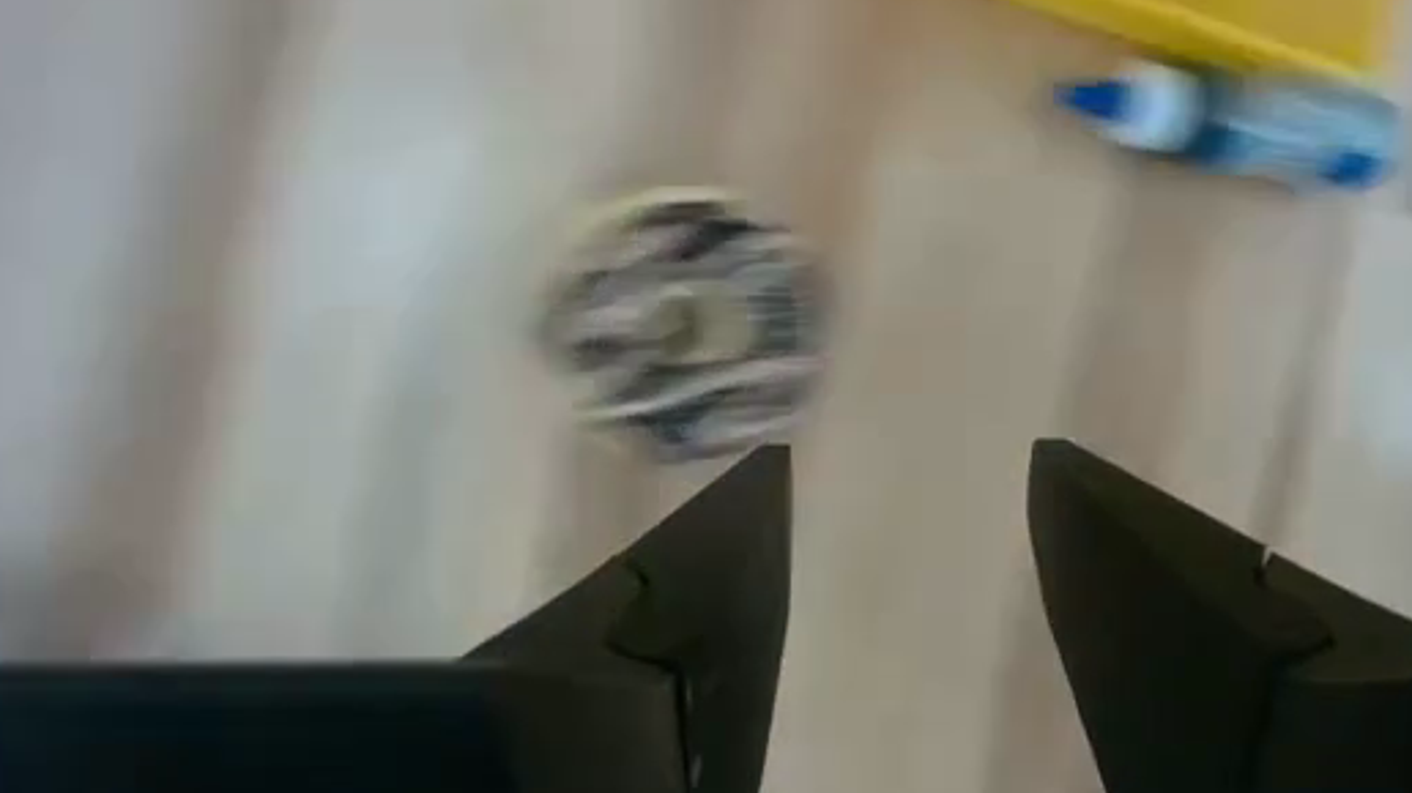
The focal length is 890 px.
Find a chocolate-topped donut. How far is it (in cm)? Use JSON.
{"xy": [682, 324], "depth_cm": 26.4}
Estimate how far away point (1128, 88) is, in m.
0.30
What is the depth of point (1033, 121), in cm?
31.5
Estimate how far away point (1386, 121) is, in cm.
31.1
